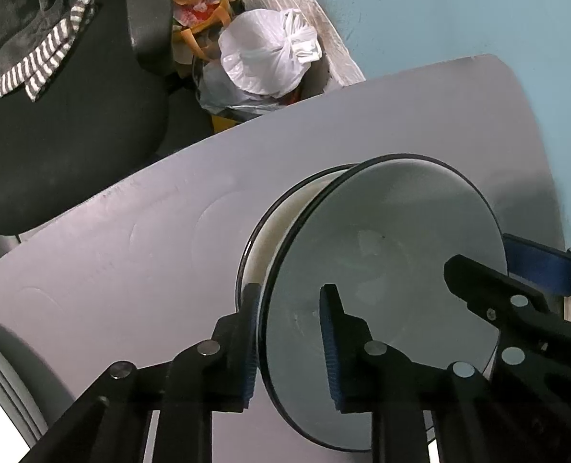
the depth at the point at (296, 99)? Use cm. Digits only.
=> 62
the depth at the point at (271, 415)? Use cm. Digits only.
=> 18
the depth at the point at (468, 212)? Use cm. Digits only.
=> 11
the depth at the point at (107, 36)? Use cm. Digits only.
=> 34
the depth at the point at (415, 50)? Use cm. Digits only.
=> 31
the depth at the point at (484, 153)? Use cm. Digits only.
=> 19
